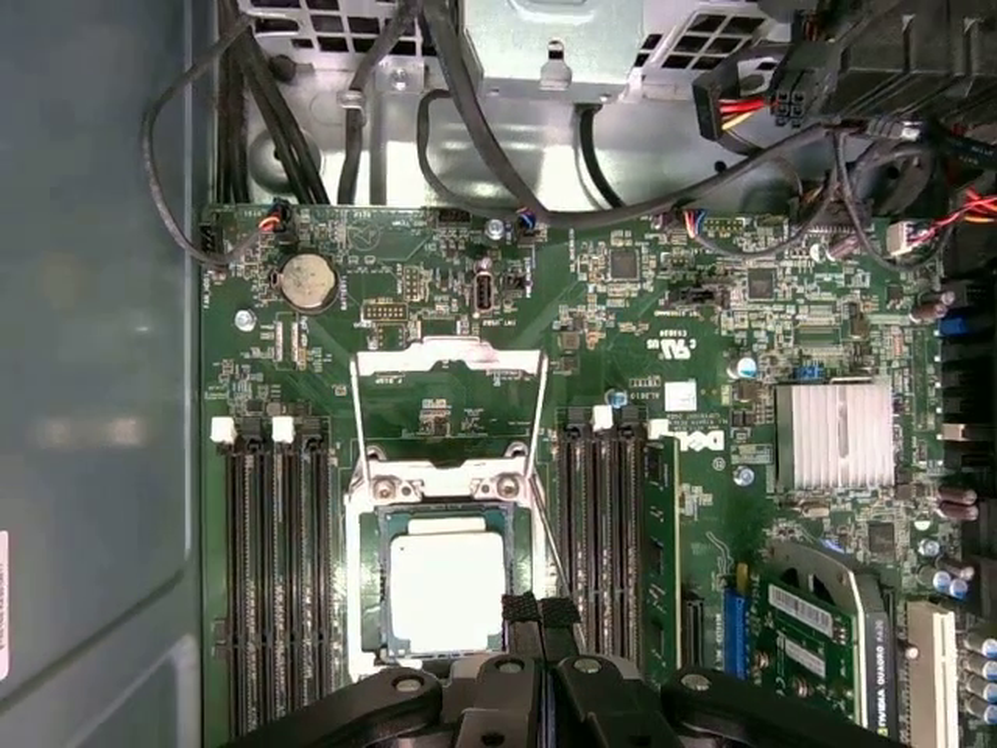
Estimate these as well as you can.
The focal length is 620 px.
From the viewpoint of this photo, the motherboard at (461, 412) is 24 cm away.
To grasp the finned heatsink at (835, 427), the gripper must open about 5 cm.
Judging by eye, the finned heatsink at (835, 427) is 24 cm from the camera.
